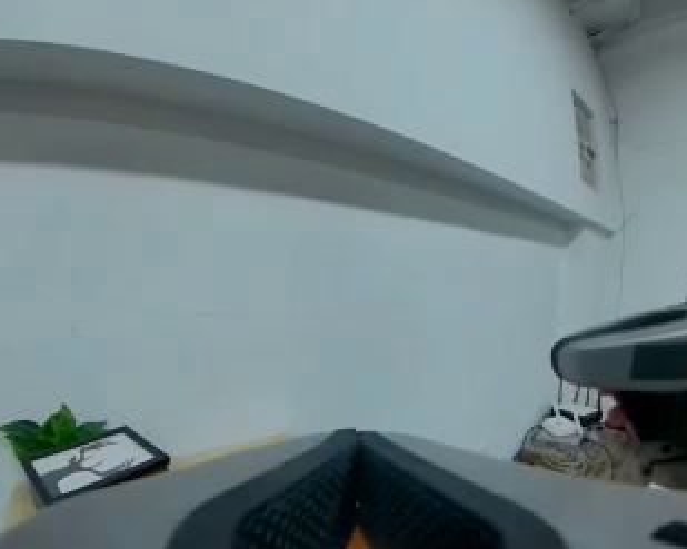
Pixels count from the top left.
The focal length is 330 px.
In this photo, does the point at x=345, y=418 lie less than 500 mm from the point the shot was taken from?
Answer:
Nope.
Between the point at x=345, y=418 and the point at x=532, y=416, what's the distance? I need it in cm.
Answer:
131.8 cm.
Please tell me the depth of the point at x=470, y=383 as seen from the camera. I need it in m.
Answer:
1.274 m.
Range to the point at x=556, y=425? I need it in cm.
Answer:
152.5 cm.
